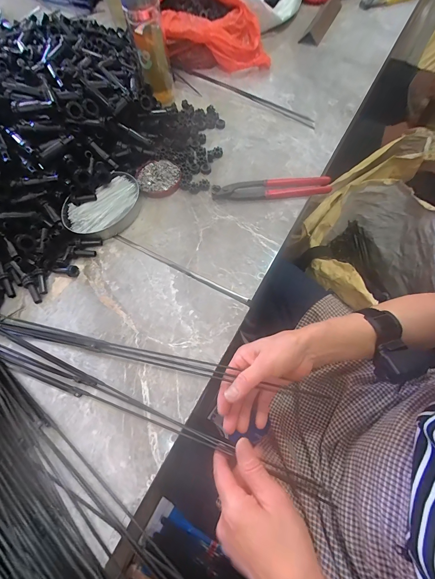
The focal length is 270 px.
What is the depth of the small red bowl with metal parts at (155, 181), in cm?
48.4
